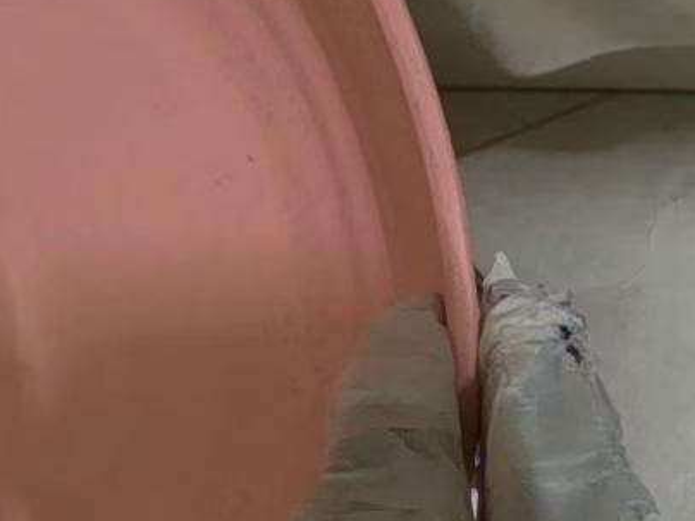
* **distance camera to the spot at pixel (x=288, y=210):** 15.9 cm.
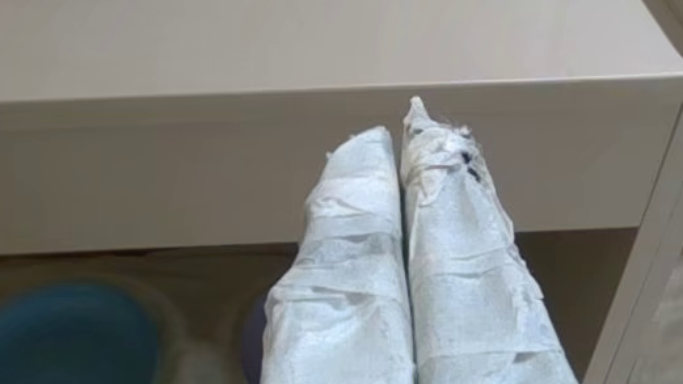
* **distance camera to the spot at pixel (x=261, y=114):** 35.7 cm.
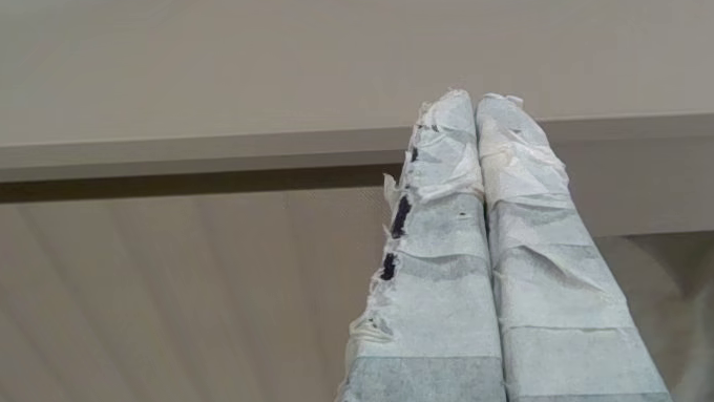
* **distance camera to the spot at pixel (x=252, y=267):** 40.2 cm.
